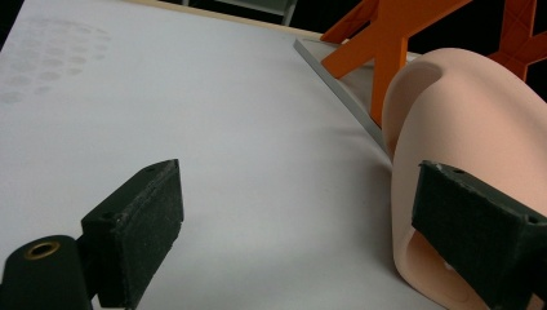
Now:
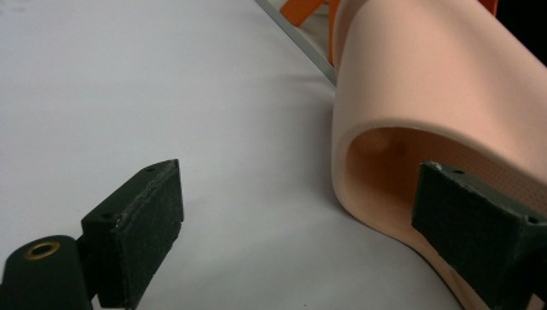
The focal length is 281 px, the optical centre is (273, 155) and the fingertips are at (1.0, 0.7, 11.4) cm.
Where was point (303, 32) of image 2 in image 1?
[343, 85]
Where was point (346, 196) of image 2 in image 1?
[405, 268]
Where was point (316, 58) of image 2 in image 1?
[356, 111]
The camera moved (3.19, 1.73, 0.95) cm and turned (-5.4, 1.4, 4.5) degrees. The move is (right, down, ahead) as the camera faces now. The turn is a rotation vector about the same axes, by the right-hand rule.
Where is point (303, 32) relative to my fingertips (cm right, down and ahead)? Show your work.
Match in image 1: (343, 85)
Lens distortion: small
With the camera's turn undone = (343, 85) rotated by (5.4, -1.4, -4.5) degrees = (331, 51)
Shift in x = 331 − 303 = 28 px
Pixels from centre = 331 − 273 = 58 px
Depth = (focal length × move right − pixels from centre × move ahead) ÷ shift = (281 × 3.19 − 58 × 0.95) ÷ 28 = (896.39 − 55.1) ÷ 28 = 841.29 ÷ 28 = 30.0 cm
Right of the camera = (x − centre x) × depth ÷ focal length = (303 − 273) × 30.0 ÷ 281 = 3.2 cm
Down from the camera = (y − centre y) × depth ÷ focal length = (32 − 155) × 30.0 ÷ 281 = -13.1 cm
From the fingertips = (right, down, depth) − fingertips = (3.2, -13.1, 30.0) − (1.0, 0.7, 11.4) = (2.2, -13.8, 18.6) cm
If I closed now, would that point be between the fingertips? no
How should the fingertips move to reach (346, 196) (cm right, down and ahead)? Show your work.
Match in image 1: (405, 268)
Lens distortion: small
With the camera's turn undone = (405, 268) rotated by (5.4, -1.4, -4.5) degrees = (400, 227)
Shift in x = 400 − 346 = 54 px
Pixels from centre = 400 − 273 = 127 px
Depth = (focal length × move right − pixels from centre × move ahead) ÷ shift = (281 × 3.19 − 127 × 0.95) ÷ 54 = (896.39 − 120.65) ÷ 54 = 775.74 ÷ 54 = 14.4 cm
Right of the camera = (x − centre x) × depth ÷ focal length = (346 − 273) × 14.4 ÷ 281 = 3.7 cm
Down from the camera = (y − centre y) × depth ÷ focal length = (196 − 155) × 14.4 ÷ 281 = 2.1 cm
From the fingertips = (right, down, depth) − fingertips = (3.7, 2.1, 14.4) − (1.0, 0.7, 11.4) = (2.7, 1.4, 3.0) cm
If I closed now, would that point be between the fingertips? no
